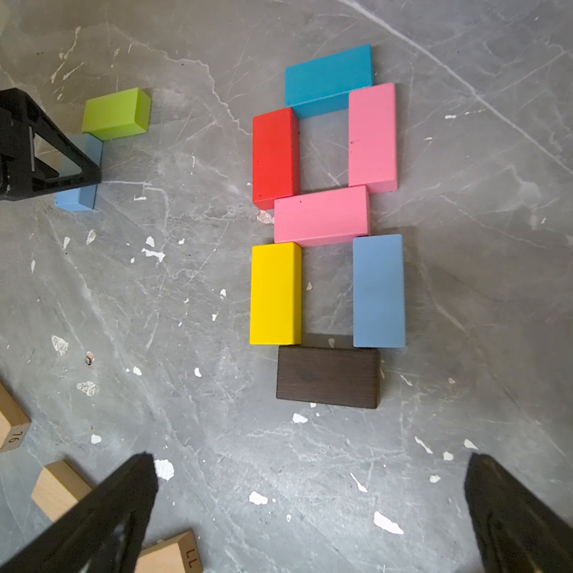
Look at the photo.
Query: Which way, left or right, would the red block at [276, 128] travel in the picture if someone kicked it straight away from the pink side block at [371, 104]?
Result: left
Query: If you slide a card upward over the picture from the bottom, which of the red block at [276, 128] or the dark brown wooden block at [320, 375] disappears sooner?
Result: the dark brown wooden block
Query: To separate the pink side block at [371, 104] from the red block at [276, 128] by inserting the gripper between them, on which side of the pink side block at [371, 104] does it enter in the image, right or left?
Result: left
